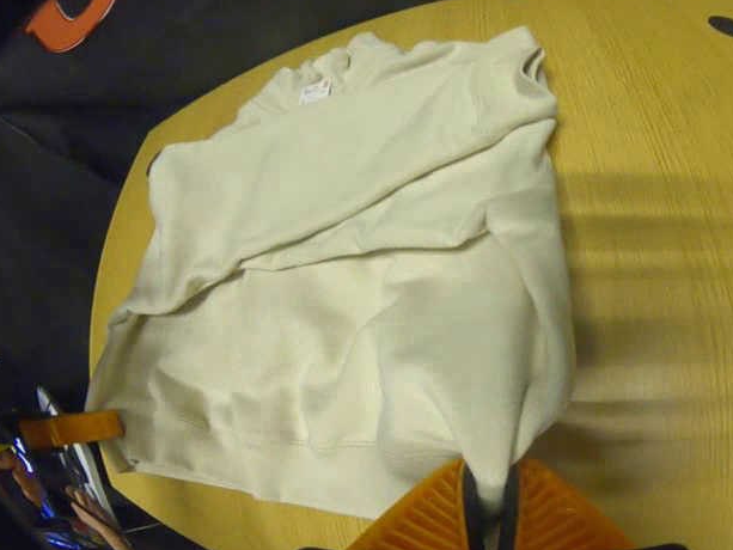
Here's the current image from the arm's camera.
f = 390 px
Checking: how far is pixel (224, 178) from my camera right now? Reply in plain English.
Pixel (224, 178) sits about 38.4 cm away.
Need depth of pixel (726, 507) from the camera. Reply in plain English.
Its depth is about 10.6 cm.
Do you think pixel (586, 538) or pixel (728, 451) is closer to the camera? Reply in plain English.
Pixel (586, 538), I think.
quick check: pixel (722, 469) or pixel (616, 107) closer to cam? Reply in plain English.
Pixel (722, 469) is the nearer one.
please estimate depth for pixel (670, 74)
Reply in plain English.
Close to 21.1 cm.
